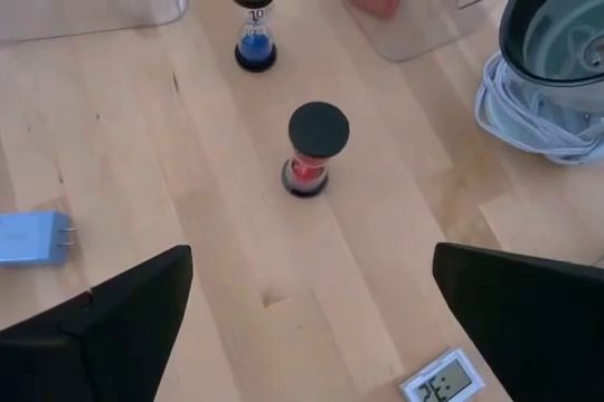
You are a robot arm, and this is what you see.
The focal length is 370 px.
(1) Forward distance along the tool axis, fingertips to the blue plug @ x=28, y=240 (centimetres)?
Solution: 18.4 centimetres
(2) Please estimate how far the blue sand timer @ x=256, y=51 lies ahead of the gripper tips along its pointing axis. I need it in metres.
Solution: 0.321 metres
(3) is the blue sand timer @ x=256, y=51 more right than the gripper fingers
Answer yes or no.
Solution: no
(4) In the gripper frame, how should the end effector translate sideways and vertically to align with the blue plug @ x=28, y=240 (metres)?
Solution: left 0.232 metres; down 0.087 metres
